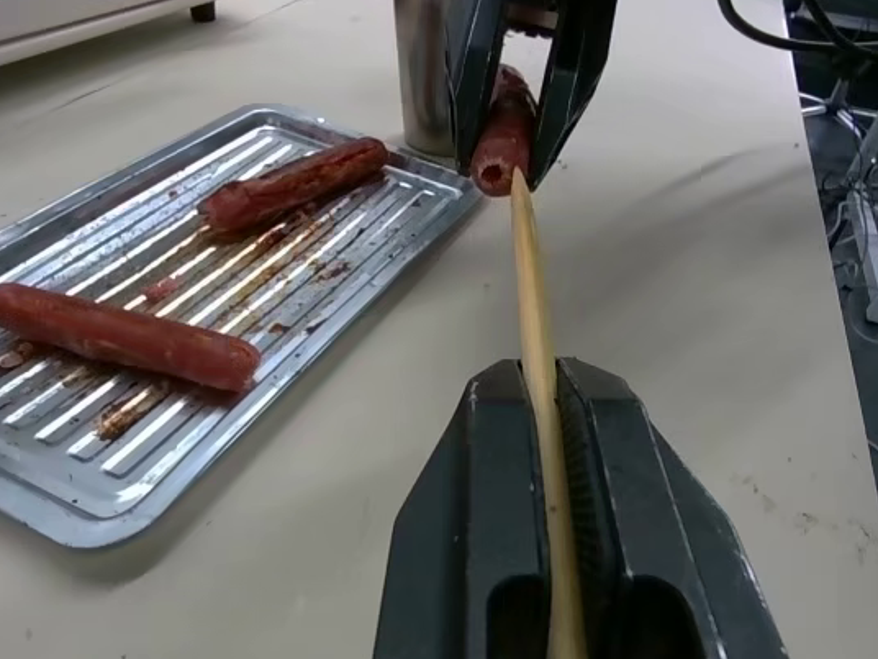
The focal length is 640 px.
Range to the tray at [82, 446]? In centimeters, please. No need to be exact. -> The depth is 18 cm.
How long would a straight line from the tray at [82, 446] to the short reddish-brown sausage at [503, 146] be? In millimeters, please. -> That's roughly 141 mm.
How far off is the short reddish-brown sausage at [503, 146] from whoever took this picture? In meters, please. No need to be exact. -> 0.16 m or so.
